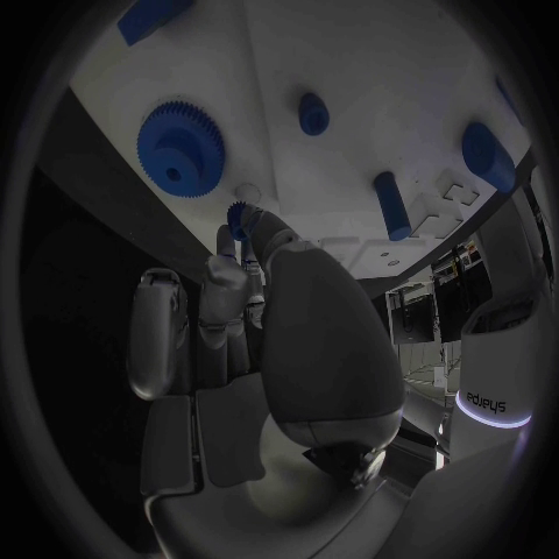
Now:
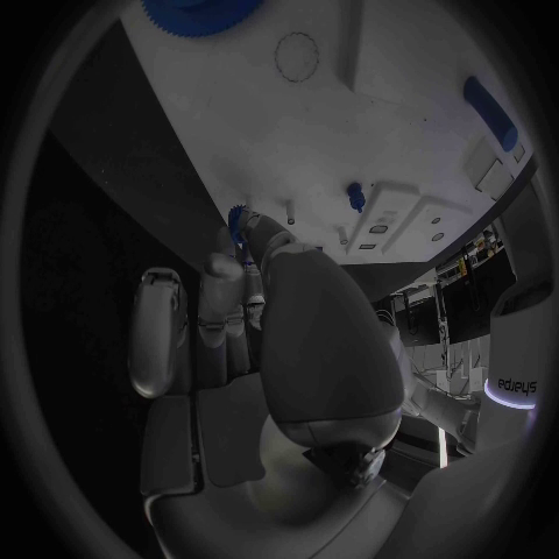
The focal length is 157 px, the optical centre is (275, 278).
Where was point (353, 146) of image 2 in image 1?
[295, 225]
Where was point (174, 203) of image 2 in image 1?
[184, 252]
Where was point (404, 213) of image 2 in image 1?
[352, 252]
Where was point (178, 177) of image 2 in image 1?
[187, 242]
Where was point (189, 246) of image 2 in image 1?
[195, 273]
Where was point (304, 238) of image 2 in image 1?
hidden
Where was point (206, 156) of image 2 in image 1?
[204, 235]
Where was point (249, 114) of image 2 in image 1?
[226, 219]
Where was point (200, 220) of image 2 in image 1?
[203, 260]
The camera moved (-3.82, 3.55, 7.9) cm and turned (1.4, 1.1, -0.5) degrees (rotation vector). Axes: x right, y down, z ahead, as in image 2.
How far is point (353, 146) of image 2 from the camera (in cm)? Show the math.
Match in image 1: (295, 225)
Lens distortion: too large to triangulate
Estimated depth ≈ 9.2 cm
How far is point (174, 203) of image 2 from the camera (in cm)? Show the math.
Match in image 1: (184, 252)
Lens distortion: too large to triangulate
Estimated depth ≈ 13.7 cm
